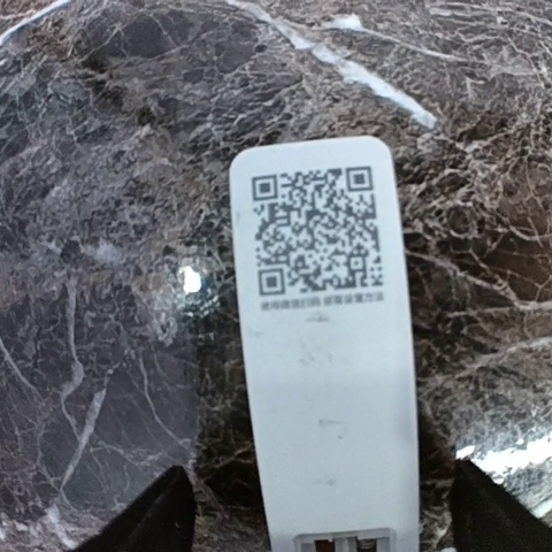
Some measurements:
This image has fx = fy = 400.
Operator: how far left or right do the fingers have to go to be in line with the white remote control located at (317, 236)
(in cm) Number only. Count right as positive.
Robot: -0.2
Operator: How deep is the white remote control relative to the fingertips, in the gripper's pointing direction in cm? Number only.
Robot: 1.3
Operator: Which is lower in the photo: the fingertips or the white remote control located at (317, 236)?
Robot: the fingertips
